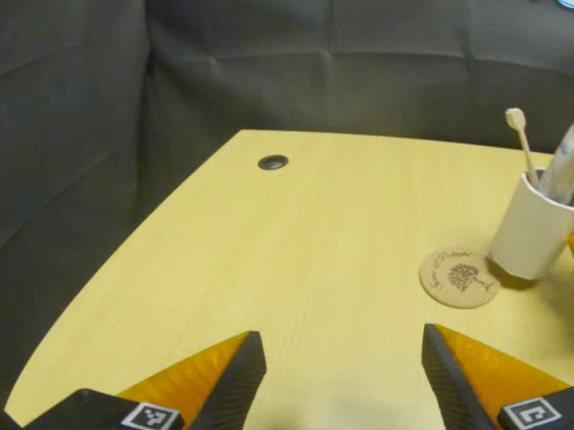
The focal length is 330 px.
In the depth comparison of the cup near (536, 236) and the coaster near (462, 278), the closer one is the cup.
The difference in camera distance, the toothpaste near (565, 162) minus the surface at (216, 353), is 4 in.
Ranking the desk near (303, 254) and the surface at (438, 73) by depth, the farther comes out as the surface at (438, 73).
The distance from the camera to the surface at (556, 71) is 18 in.
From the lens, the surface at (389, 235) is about 16 in away.
